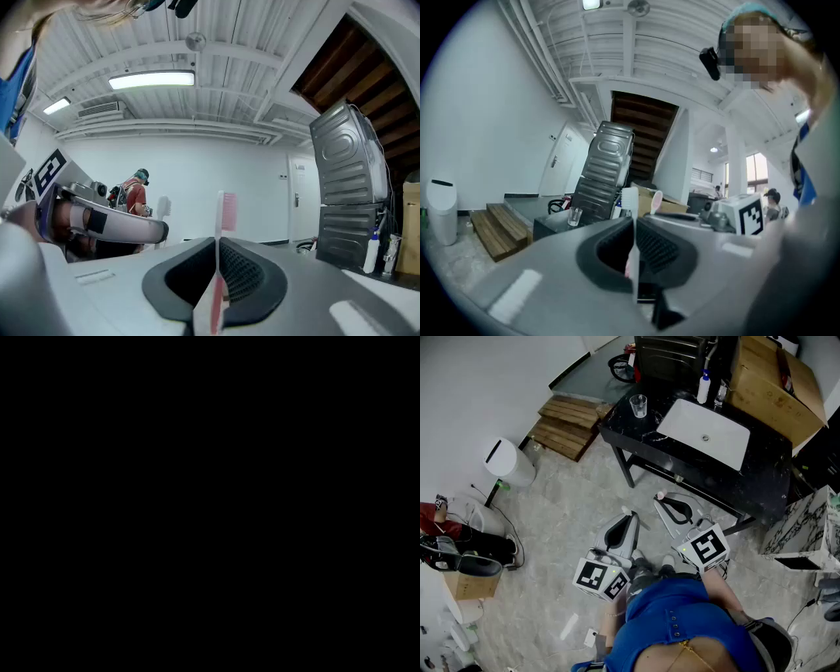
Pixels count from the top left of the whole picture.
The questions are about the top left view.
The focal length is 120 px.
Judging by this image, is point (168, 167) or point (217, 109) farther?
point (168, 167)

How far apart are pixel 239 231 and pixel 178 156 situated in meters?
1.949

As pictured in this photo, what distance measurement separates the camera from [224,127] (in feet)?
6.933

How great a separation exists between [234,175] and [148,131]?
2130 mm

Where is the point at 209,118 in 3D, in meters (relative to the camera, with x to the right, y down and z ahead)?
(-0.016, -1.044, 2.408)

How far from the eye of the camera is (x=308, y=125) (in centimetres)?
179.4

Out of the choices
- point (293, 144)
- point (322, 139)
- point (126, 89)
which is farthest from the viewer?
point (293, 144)

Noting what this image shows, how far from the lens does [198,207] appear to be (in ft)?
7.035

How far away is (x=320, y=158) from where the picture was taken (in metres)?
0.821

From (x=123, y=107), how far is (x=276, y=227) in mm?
4026

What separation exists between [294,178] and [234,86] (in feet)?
7.496

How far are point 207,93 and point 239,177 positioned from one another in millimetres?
1665

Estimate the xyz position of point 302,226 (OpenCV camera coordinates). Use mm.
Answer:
(2098, 1315, 1991)

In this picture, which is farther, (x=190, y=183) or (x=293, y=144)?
(x=293, y=144)

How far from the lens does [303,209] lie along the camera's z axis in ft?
6.926

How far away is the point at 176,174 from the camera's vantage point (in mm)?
2323

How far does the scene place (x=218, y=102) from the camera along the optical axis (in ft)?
6.476

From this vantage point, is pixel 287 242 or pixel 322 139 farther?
pixel 287 242

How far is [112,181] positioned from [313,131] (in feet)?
11.749

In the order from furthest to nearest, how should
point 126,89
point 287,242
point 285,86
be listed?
point 287,242 > point 126,89 > point 285,86

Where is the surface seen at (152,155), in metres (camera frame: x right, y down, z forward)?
(-1.253, -0.290, 2.433)

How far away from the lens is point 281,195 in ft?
7.272

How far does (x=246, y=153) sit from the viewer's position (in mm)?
2468
